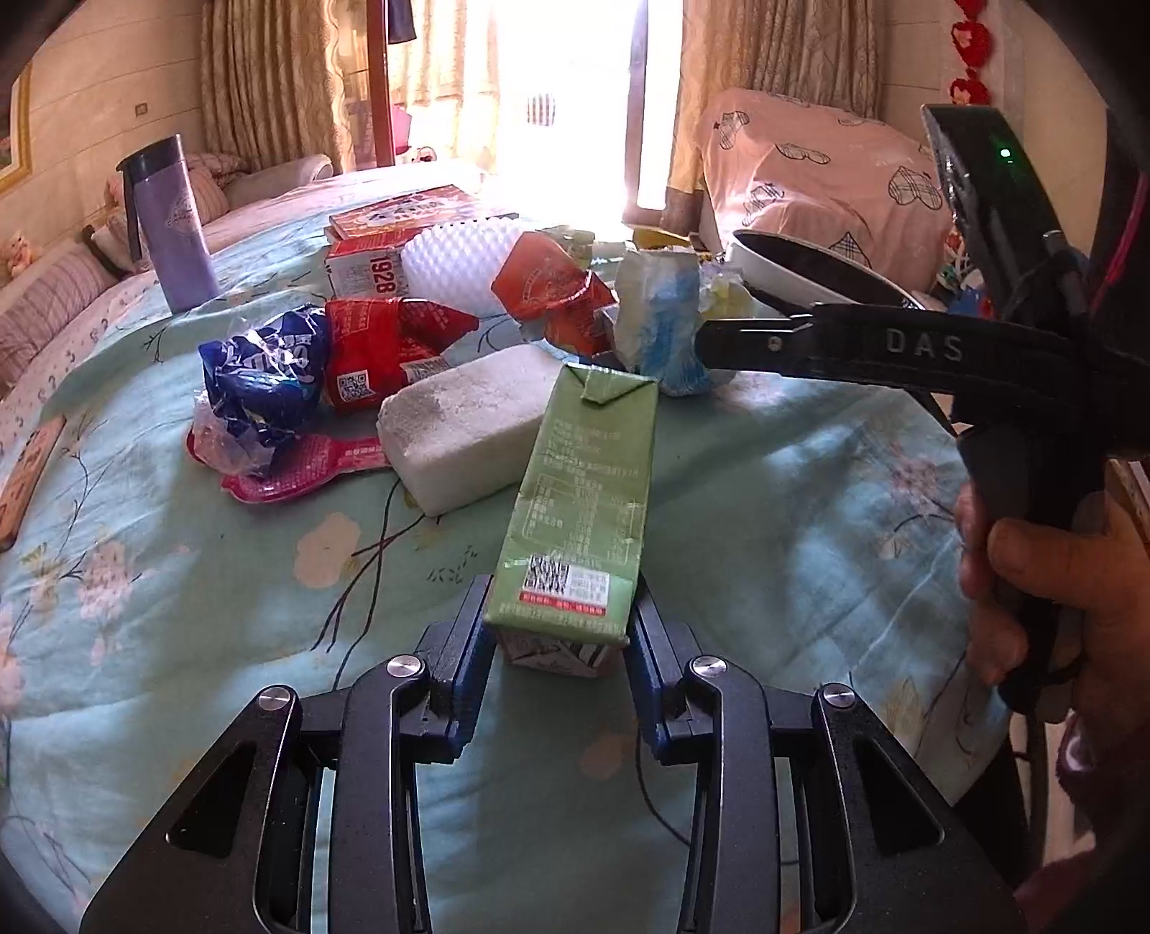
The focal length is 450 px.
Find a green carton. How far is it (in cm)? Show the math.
Pixel: (586, 496)
Opposite edges: (518, 494), (646, 515)
Size in pixels = sqrt((646 - 518)^2 + (515 - 494)^2) = 130 px
True size: about 3.2 cm
Depth = focal length * true size / size in pixels = 450 * 3.2 / 130 = 11.1 cm
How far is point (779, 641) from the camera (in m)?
0.126
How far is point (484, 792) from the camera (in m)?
0.098
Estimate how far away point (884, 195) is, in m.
0.864
